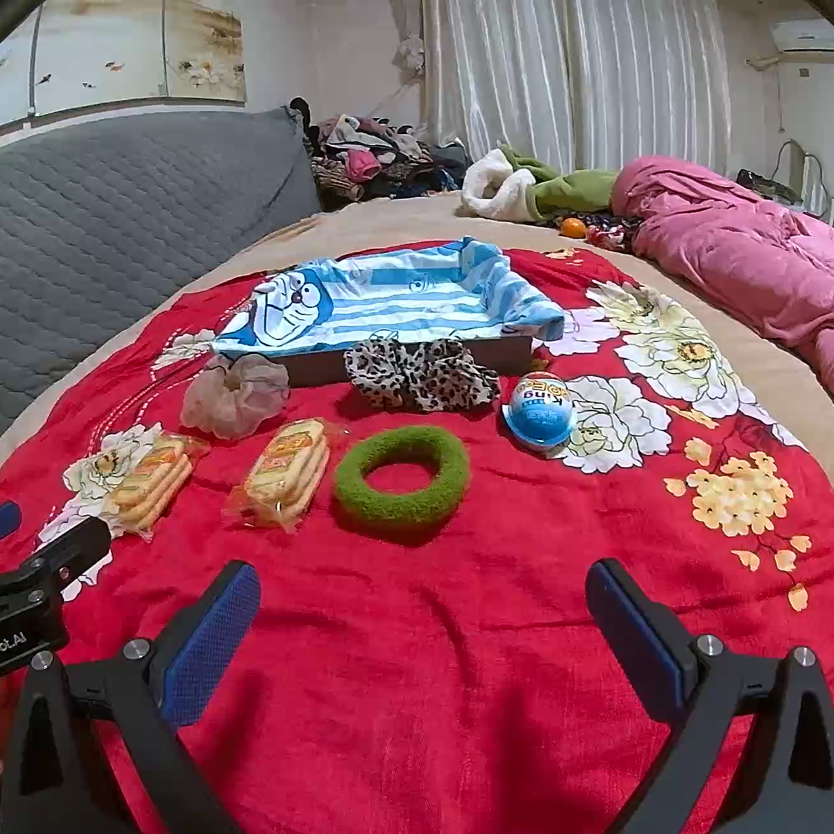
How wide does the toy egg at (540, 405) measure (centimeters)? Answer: 5.0 centimeters
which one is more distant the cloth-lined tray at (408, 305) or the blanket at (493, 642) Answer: The cloth-lined tray
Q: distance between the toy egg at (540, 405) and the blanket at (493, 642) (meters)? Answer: 0.152 meters
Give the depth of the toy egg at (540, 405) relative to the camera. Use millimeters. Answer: 246 millimeters
